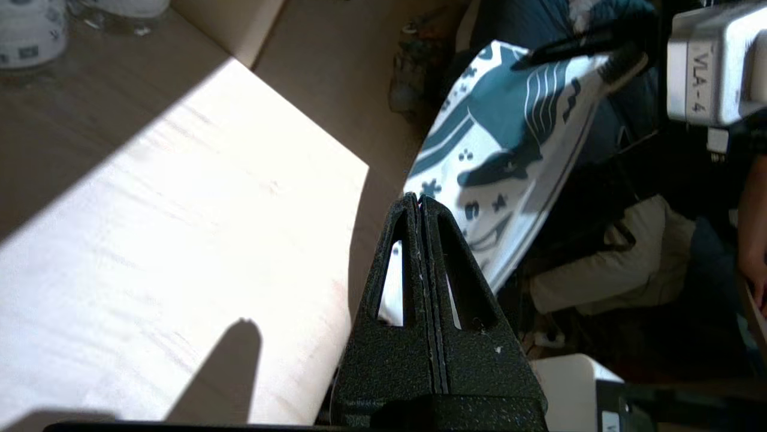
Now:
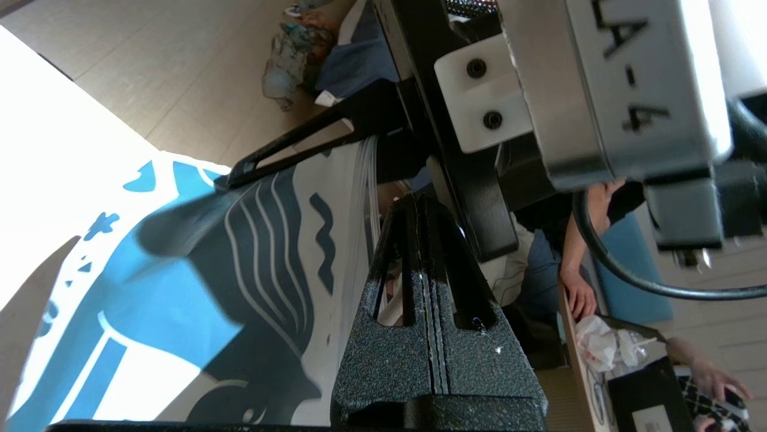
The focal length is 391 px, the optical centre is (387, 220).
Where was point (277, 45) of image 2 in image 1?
[398, 63]
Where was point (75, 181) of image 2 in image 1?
[308, 181]
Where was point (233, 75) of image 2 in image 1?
[362, 97]
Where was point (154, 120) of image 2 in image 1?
hidden
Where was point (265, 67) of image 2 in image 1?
[389, 84]
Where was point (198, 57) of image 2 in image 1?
[333, 85]
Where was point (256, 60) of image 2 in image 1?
[380, 79]
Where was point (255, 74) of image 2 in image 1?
[381, 93]
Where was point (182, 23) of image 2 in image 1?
[319, 59]
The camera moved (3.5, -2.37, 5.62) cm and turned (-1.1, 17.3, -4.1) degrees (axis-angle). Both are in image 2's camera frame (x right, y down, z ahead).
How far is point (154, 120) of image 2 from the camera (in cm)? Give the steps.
Match in image 1: hidden, so can't triangulate
Depth by eye ≈ 109.2 cm
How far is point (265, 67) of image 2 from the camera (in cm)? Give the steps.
Match in image 1: (389, 84)
Lens distortion: small
Without the rotation = (389, 84) rotated by (1.1, -17.3, 4.1) degrees = (278, 66)
Disparity in x = 278 - 265 = 13 px
Pixels from centre = 278 - 387 = -109 px
Depth = (focal length · move right - pixels from centre · move ahead) / disparity = (391 · 3.5 - (-109) · 5.62) / 13 = (1368.5 - (-612.58)) / 13 = 1981.08 / 13 = 152.4 cm
